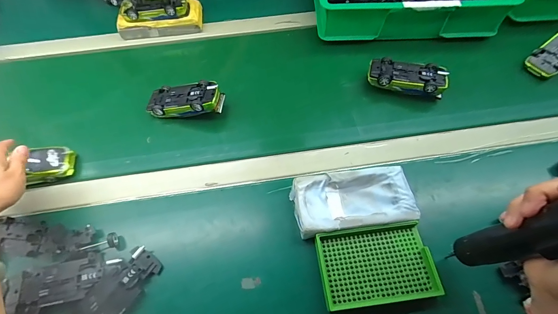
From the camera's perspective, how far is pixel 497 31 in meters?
0.602

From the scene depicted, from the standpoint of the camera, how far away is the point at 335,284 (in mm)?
359

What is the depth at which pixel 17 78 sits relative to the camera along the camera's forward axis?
0.622 meters

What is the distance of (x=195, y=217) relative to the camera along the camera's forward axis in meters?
0.420

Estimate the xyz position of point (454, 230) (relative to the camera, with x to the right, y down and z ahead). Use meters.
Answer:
(0.238, 0.099, 0.392)

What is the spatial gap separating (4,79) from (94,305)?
1.853 feet

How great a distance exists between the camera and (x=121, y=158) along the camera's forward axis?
1.552 ft

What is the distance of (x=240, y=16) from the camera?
2.589 ft

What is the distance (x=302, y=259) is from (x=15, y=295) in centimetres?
35.5

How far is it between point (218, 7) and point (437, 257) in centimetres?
76.6

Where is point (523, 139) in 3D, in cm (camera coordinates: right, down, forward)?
(38.0, -2.7, 45.0)

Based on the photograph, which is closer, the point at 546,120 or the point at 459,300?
the point at 459,300

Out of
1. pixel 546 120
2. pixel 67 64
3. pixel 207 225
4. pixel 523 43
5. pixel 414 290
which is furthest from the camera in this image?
pixel 67 64

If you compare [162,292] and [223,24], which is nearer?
[162,292]

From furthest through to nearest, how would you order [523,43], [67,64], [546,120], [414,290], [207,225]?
[67,64]
[523,43]
[546,120]
[207,225]
[414,290]

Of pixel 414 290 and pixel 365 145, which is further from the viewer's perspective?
pixel 365 145

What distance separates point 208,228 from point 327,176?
184 millimetres

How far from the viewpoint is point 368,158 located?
463 mm

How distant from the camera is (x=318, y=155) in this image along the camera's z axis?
460 mm

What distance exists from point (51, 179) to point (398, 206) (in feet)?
1.687

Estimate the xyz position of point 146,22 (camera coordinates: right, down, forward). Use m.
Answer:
(-0.268, -0.272, 0.587)

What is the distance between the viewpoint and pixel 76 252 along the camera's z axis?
38.0 centimetres

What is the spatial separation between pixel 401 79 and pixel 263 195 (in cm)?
30.9
